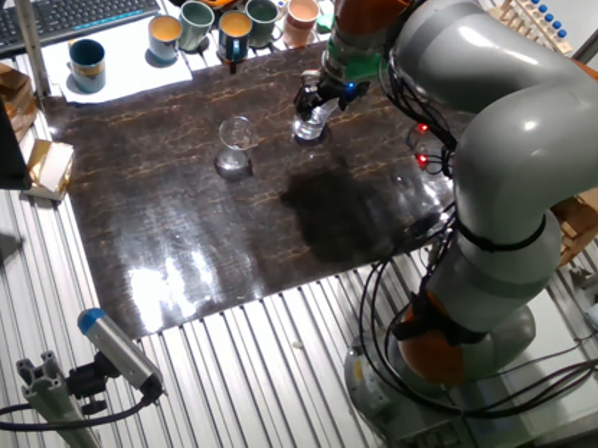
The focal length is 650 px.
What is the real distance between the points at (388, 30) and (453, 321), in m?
0.458
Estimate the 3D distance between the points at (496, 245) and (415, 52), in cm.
27.3
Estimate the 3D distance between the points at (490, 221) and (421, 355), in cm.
28.5
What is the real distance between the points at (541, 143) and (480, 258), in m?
0.206
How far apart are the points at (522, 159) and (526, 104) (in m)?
0.070
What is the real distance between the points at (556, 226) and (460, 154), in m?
0.182
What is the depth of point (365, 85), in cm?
127.9
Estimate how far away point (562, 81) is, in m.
0.747
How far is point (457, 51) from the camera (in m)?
0.826
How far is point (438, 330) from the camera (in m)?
0.932
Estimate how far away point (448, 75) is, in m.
0.834
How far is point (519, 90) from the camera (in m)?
0.803
